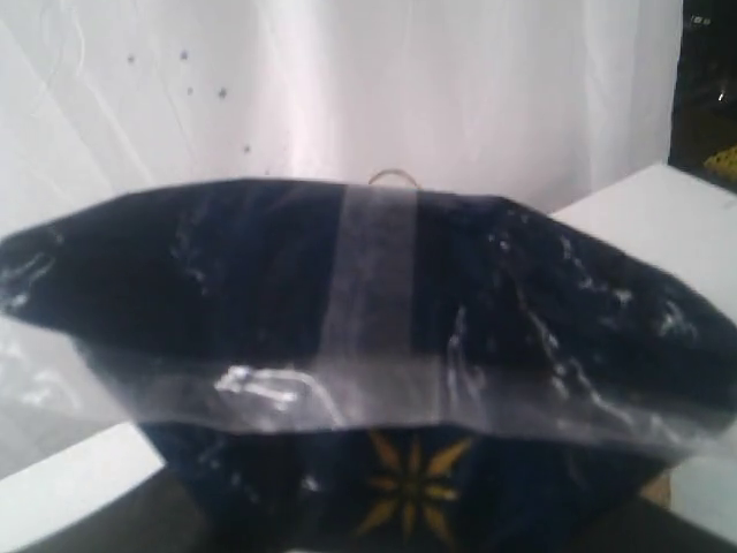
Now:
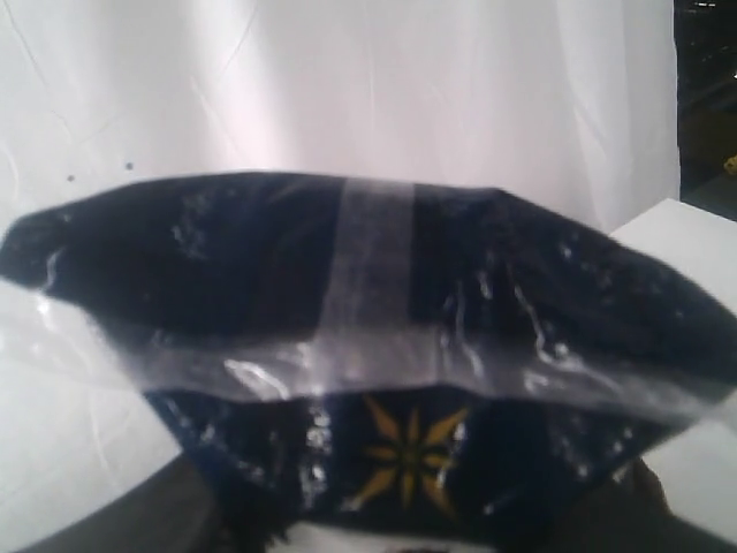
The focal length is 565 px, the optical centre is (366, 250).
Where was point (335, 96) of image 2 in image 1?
[377, 19]
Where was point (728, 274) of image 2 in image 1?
[707, 227]
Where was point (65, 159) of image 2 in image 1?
[130, 42]
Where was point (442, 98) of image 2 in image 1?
[471, 37]
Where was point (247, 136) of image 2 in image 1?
[293, 46]
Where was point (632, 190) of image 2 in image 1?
[627, 155]
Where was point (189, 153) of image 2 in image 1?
[240, 55]
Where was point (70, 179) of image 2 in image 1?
[132, 62]
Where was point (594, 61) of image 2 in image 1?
[609, 23]
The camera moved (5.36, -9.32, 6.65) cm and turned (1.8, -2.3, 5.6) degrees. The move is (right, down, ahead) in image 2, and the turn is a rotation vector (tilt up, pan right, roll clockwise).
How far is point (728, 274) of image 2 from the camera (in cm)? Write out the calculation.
In image 1: (707, 227)
Lens distortion: small
Without the rotation = (707, 227) rotated by (-1.8, 2.3, -5.6) degrees = (735, 209)
Shift in y = 209 - 274 = -65 px
Pixels from centre = 209 - 250 = -41 px
Depth = (focal length * move down - pixels from centre * move ahead) / shift = (565 * (-9.32) - (-41) * 6.65) / (-65) = (-5265.8 - (-272.65)) / (-65) = -4993.15 / (-65) = 76.8 cm
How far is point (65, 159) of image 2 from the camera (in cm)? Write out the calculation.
In image 1: (130, 42)
Lens distortion: small
Without the rotation = (130, 42) rotated by (-1.8, 2.3, -5.6) degrees = (141, 87)
Shift in x = 141 - 65 = 76 px
Pixels from centre = 141 - 366 = -225 px
Depth = (focal length * move right - pixels from centre * move ahead) / shift = (565 * 5.36 - (-225) * 6.65) / 76 = (3028.4 - (-1496.25)) / 76 = 4524.65 / 76 = 59.5 cm
